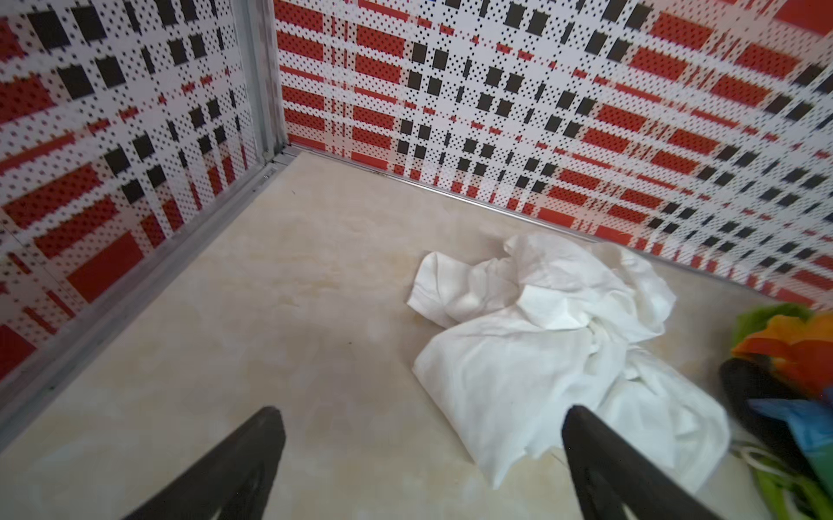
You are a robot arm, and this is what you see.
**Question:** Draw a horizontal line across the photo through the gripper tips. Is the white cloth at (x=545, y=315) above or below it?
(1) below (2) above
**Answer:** 2

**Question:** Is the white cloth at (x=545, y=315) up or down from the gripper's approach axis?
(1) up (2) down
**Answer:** 2

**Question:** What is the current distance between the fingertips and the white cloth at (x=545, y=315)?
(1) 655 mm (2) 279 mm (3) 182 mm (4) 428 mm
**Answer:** 3

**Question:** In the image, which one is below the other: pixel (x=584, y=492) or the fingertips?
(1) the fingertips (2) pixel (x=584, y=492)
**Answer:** 2

